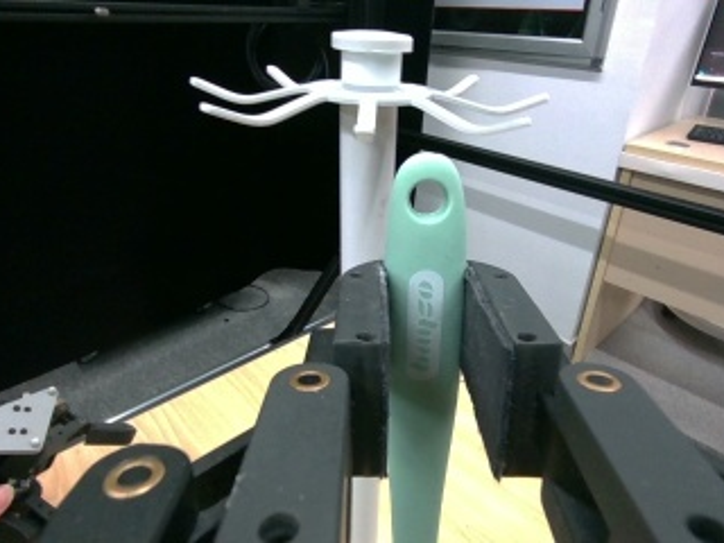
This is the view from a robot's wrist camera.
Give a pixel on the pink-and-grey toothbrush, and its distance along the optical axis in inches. Not visible.
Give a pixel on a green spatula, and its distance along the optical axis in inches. (424, 329), 4.2 inches
